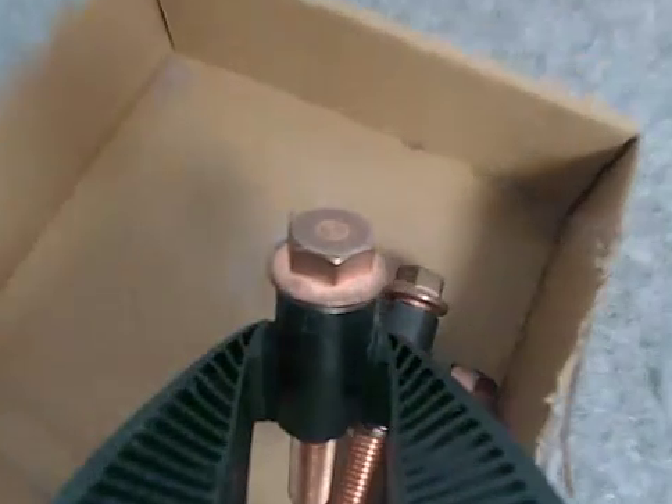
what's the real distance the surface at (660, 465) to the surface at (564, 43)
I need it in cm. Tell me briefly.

The 3D distance between the surface at (660, 465) and the surface at (564, 43) comes to 15.2 centimetres.

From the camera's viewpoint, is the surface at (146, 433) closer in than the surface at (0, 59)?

Yes.

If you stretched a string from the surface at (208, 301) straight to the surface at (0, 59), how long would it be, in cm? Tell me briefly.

Straight-line distance, the surface at (208, 301) to the surface at (0, 59): 13.0 centimetres.

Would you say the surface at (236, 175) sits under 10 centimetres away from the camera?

No.

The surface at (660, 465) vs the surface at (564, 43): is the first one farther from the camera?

No.

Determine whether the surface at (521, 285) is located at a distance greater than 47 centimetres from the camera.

No.

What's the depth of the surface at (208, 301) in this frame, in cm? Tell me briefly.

The z-distance from the camera to the surface at (208, 301) is 19.7 centimetres.

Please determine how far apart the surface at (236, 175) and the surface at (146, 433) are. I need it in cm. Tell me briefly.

The distance from the surface at (236, 175) to the surface at (146, 433) is 13.2 centimetres.

